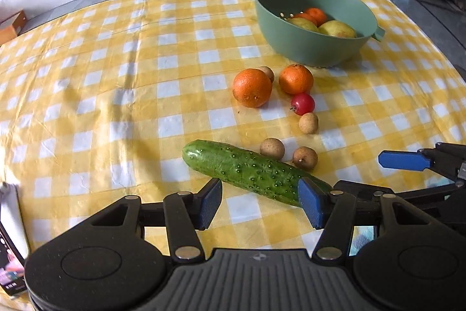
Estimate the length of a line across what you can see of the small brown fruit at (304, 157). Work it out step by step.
Actual size ≈ 2.8 cm
Edge pixels: (293, 154), (317, 162)
Apparent size = √((317 - 293)² + (162 - 154)²) = 25 px
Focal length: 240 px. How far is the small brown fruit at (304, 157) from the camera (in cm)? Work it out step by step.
Distance = focal length × actual size / apparent size = 240 × 2.8 / 25 = 26.9 cm
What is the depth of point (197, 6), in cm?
42.4
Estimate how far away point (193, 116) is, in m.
0.284
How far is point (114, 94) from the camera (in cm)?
28.3
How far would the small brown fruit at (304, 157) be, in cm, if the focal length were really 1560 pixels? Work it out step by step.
Distance = focal length × actual size / apparent size = 1560 × 2.8 / 25 = 174.7 cm
